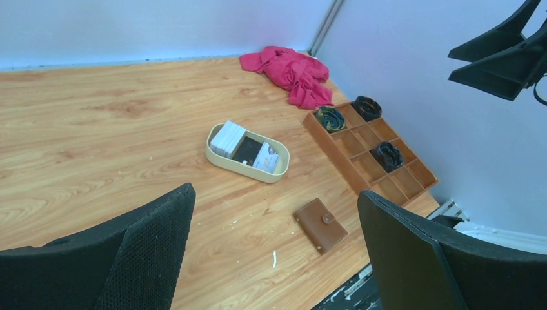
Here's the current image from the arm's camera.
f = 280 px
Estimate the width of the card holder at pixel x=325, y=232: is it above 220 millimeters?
No
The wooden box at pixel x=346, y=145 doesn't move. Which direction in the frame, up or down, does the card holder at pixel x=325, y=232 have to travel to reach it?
Up
